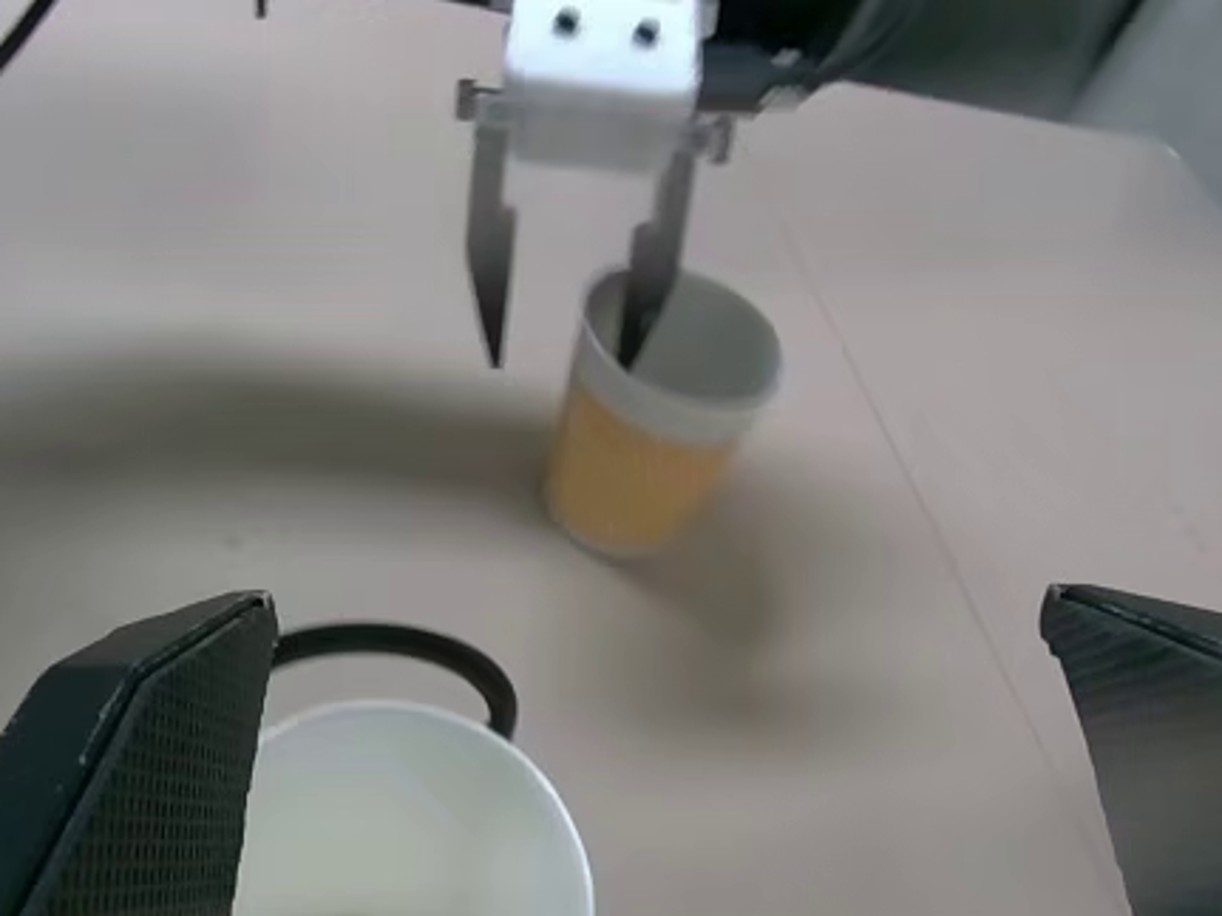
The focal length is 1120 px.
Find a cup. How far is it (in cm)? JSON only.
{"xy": [647, 435], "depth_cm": 34.6}
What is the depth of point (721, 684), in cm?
36.8
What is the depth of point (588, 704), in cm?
34.9
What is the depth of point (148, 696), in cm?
7.4
